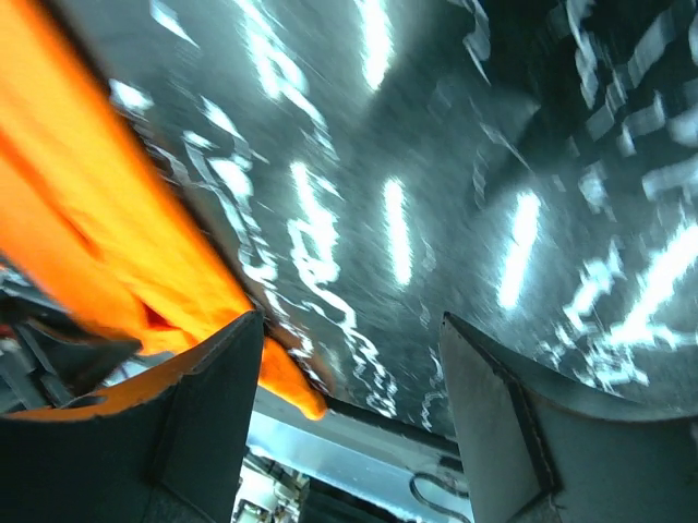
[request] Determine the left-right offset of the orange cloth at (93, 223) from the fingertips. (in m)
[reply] left by 0.147 metres
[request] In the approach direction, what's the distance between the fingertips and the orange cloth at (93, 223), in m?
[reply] 0.094 metres
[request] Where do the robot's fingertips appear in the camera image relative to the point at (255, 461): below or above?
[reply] above
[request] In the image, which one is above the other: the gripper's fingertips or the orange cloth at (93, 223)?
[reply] the orange cloth at (93, 223)
